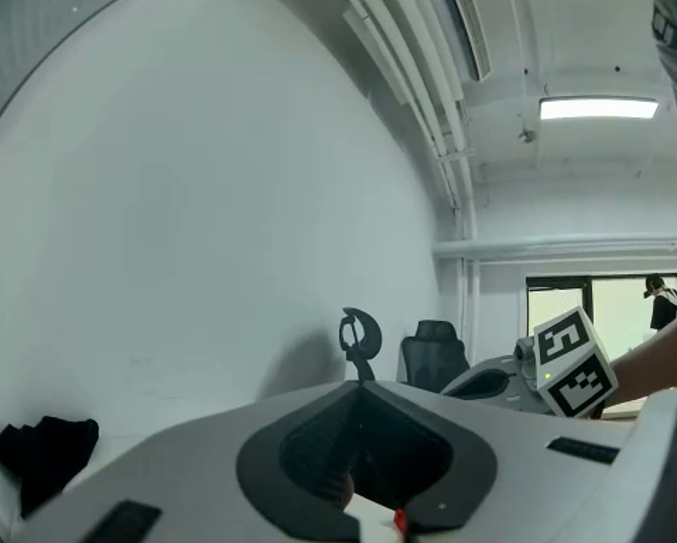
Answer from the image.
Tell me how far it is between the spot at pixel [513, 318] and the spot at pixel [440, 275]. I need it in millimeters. 1123mm or so.
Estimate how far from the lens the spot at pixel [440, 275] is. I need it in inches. Its depth is about 105.4in.
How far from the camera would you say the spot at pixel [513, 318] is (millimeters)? About 2103mm from the camera.
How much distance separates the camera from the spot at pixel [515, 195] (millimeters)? Roughly 2258mm from the viewpoint.
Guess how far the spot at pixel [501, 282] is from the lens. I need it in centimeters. Somewhere near 228.6cm.
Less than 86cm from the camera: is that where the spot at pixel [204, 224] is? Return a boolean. True
